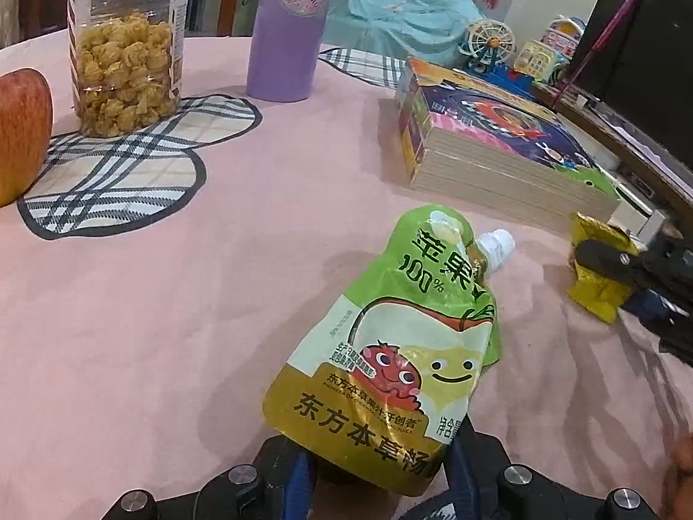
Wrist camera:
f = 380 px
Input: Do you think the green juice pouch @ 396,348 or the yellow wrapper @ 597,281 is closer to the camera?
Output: green juice pouch
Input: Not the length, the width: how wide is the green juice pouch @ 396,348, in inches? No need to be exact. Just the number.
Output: 2
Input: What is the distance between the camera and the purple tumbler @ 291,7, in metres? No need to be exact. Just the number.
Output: 0.22
